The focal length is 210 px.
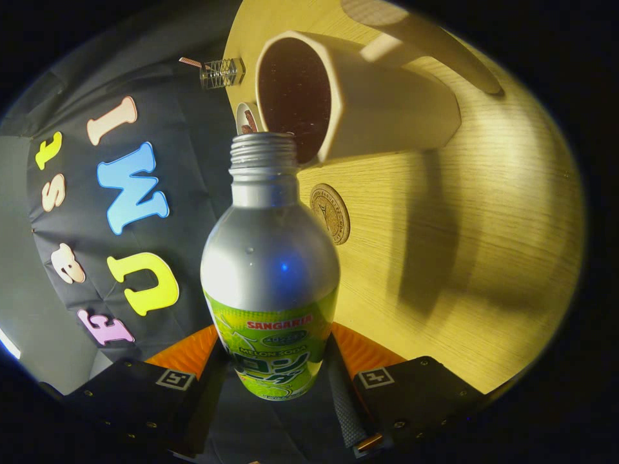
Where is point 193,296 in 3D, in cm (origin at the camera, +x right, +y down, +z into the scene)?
(-46.6, 30.6, 73.3)

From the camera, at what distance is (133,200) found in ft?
1.932

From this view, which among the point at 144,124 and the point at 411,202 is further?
the point at 144,124

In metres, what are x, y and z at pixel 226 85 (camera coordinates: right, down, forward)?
(-0.189, -0.441, 0.383)

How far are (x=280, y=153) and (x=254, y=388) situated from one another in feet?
0.545

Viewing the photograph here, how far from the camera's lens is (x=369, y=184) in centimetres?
23.5

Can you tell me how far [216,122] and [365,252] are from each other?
73.2cm

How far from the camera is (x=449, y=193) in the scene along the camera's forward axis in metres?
0.147

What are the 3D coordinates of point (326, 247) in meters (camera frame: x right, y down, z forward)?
(0.007, 0.008, 0.090)

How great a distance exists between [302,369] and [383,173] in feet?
0.699

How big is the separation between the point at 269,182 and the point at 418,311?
0.251 m

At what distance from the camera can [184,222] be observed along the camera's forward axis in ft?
2.201

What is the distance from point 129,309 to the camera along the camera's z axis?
0.645 metres

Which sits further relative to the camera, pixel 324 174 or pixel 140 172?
pixel 140 172

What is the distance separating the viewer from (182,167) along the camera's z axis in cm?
62.8

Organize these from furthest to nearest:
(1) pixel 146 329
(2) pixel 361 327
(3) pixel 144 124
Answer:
(1) pixel 146 329, (3) pixel 144 124, (2) pixel 361 327

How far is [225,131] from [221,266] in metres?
0.769

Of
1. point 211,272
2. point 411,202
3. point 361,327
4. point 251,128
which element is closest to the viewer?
point 211,272

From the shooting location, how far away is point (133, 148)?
53.9 centimetres

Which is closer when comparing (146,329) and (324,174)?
(324,174)

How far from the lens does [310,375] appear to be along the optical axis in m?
0.111

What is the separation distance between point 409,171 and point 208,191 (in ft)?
2.232

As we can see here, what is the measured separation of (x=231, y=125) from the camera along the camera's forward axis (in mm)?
649
